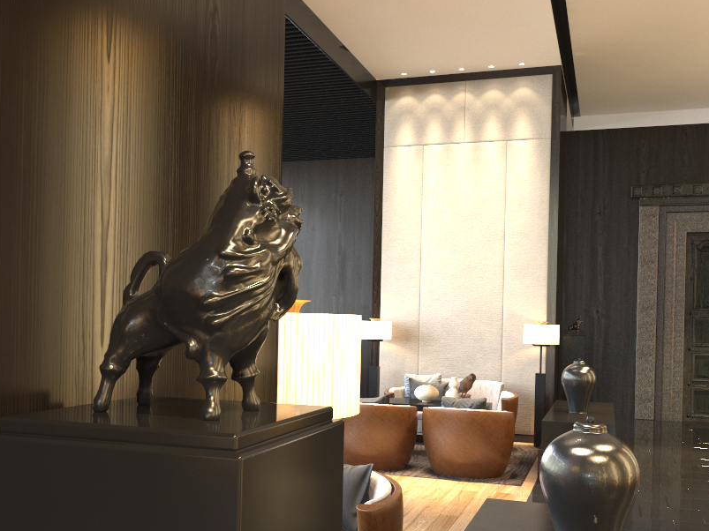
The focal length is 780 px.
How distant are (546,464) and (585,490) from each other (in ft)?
0.50

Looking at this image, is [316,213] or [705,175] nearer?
[705,175]

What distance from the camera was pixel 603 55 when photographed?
29.9 ft

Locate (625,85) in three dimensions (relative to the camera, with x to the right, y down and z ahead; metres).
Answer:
(3.44, -2.28, 10.20)

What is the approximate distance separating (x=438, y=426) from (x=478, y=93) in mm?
4283

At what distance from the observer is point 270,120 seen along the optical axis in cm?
133

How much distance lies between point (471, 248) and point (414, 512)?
4.27 meters

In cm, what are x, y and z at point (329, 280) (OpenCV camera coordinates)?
(-40, 24, 1269)

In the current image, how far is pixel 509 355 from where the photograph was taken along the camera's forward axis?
28.8 ft

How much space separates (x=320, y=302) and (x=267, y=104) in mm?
11434

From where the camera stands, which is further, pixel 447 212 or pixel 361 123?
pixel 361 123

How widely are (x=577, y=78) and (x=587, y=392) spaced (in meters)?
4.62

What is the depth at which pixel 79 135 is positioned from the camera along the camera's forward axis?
850 millimetres

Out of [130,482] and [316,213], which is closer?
[130,482]

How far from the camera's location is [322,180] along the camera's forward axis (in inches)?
506

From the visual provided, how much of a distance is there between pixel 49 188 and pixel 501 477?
6.26m

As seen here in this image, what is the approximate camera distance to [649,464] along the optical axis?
291 inches

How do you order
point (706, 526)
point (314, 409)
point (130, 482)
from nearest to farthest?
point (130, 482) < point (314, 409) < point (706, 526)

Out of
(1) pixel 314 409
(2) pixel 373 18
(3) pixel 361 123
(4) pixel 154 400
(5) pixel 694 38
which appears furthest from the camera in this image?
(3) pixel 361 123

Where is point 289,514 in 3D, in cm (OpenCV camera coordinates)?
(-6, 21, 65)

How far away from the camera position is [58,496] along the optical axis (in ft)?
2.00

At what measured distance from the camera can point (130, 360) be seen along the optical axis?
2.30ft

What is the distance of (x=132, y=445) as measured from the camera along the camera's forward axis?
0.60 metres
